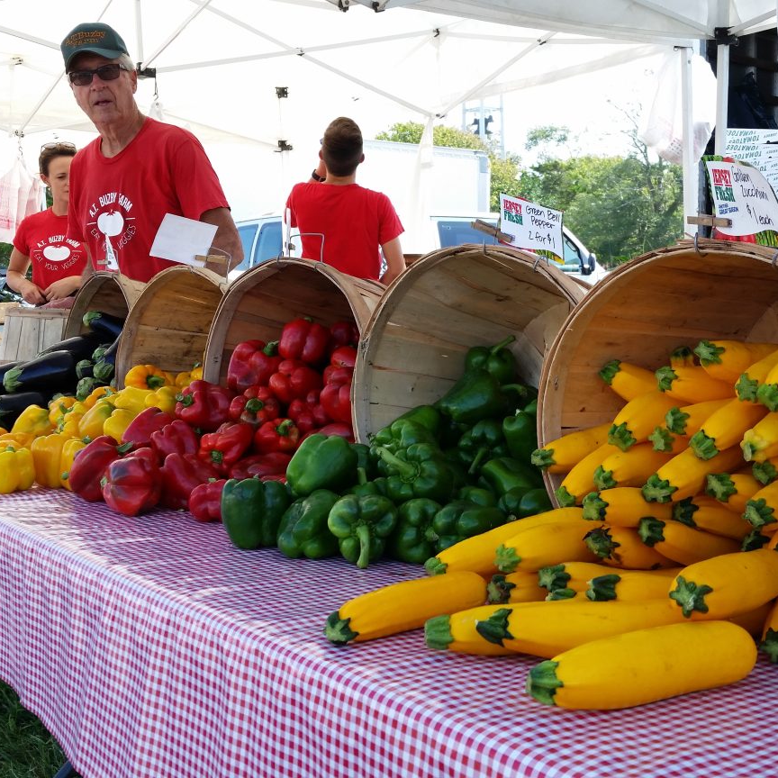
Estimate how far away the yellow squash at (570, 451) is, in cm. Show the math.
Opposite edges: (531, 463), (610, 424)
True size: about 16.0 cm
Size in pixels = sqrt((610 - 531)^2 + (463 - 424)^2) = 88 px
Focal length: about 990 px
Distance from the camera = focal length * true size / size in pixels = 990 * 16.0 / 88 = 180.0 cm
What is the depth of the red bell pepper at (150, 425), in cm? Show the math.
Opposite edges: (123, 443), (159, 408)
True size: about 12.9 cm
Size in pixels = sqrt((159 - 123)^2 + (443 - 408)^2) = 50 px
Distance from the camera = focal length * true size / size in pixels = 990 * 12.9 / 50 = 255.4 cm
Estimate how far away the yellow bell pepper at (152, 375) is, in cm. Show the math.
Opposite edges: (125, 374), (174, 378)
True size: about 15.1 cm
Size in pixels = sqrt((174 - 125)^2 + (378 - 374)^2) = 49 px
Distance from the camera = focal length * true size / size in pixels = 990 * 15.1 / 49 = 305.1 cm
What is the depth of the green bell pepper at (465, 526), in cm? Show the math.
Opposite edges: (429, 554), (506, 520)
True size: about 15.2 cm
Size in pixels = sqrt((506 - 429)^2 + (554 - 520)^2) = 84 px
Distance from the camera = focal length * true size / size in pixels = 990 * 15.2 / 84 = 179.1 cm
